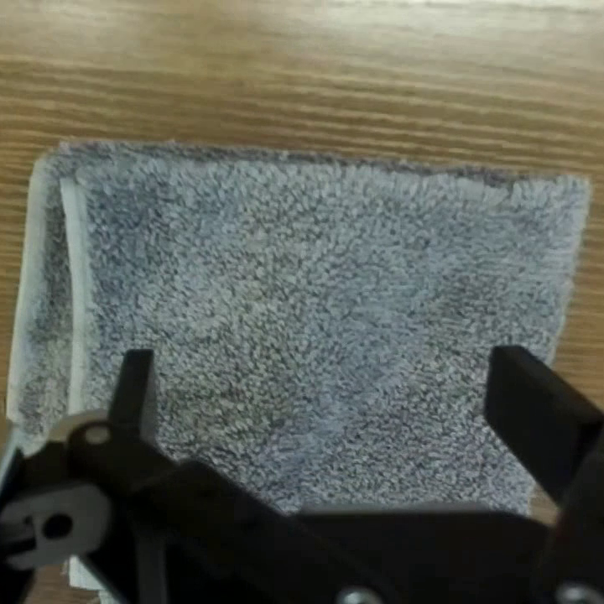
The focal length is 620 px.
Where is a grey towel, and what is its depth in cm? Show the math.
Pixel: (323, 279)
Endpoints: (17, 309), (552, 352)
Size in pixels = √((552 − 17)² + (352 − 309)²) = 537 px
Actual size ≈ 20.4 cm
Distance = focal length × actual size ÷ size in pixels = 620 × 20.4 ÷ 537 = 23.6 cm
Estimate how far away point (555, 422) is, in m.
0.130
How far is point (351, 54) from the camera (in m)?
0.215
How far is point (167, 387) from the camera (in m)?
0.238
